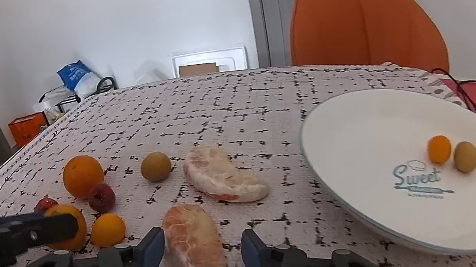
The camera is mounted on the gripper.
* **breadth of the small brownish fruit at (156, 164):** 28 mm
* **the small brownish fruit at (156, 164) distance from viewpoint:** 244 mm
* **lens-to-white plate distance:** 218 mm
